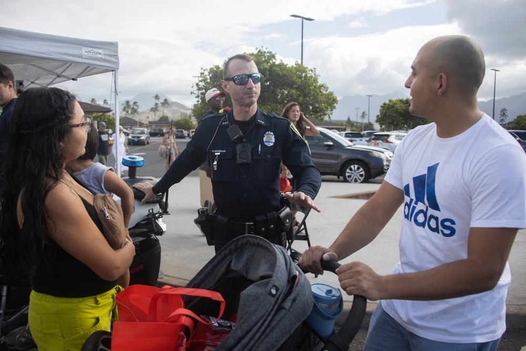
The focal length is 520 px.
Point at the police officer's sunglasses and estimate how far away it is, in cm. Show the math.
Location: (245, 79)
Endpoints: (225, 80), (261, 77)
Span in pixels = √((261 - 225)² + (80 - 77)²) = 36 px
Actual span ≈ 15.2 cm
Distance from the camera = focal length × actual span / span in pixels = 520 × 15.2 / 36 = 219.6 cm
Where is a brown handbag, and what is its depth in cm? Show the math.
Location: (106, 215)
Endpoints: (73, 180), (124, 243)
Span in pixels = √((124 - 73)² + (243 - 180)²) = 81 px
Actual span ≈ 24.0 cm
Distance from the camera = focal length × actual span / span in pixels = 520 × 24.0 / 81 = 154.1 cm
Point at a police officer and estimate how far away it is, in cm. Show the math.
Location: (245, 160)
Endpoints: (238, 56), (250, 232)
Span in pixels = √((250 - 238)² + (232 - 56)²) = 176 px
Actual span ≈ 74.7 cm
Distance from the camera = focal length × actual span / span in pixels = 520 × 74.7 / 176 = 220.7 cm
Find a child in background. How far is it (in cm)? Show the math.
Location: (103, 183)
Endpoints: (89, 132), (128, 284)
Span in pixels = √((128 - 89)² + (284 - 132)²) = 157 px
Actual span ≈ 68.7 cm
Distance from the camera = focal length × actual span / span in pixels = 520 × 68.7 / 157 = 227.5 cm
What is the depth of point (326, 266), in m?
1.45
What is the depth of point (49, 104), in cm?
148.3
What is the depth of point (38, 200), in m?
1.42
